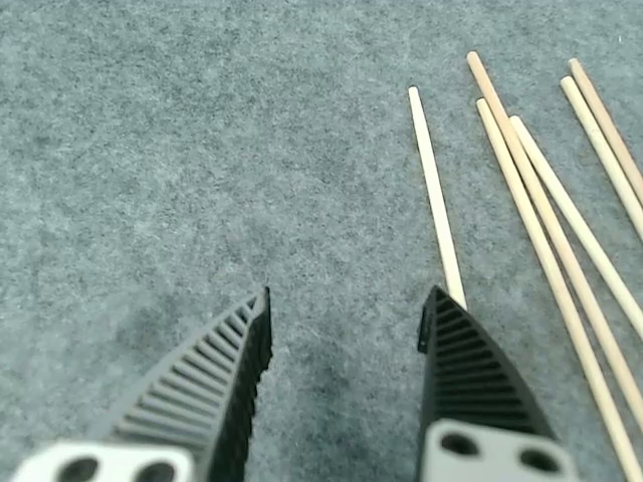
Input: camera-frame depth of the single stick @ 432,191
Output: 0.189 m
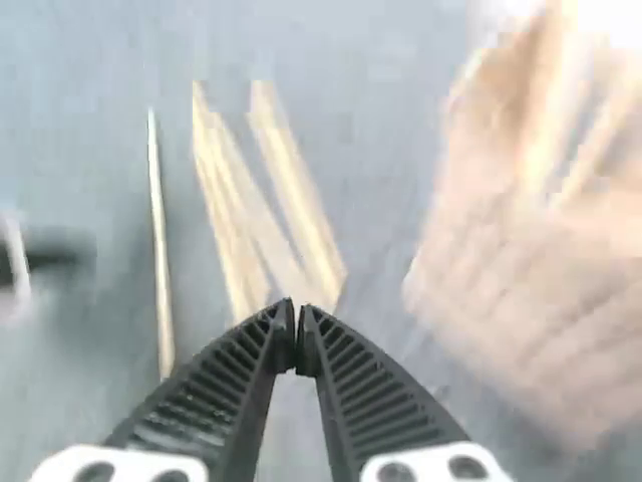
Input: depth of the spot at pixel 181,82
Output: 0.423 m
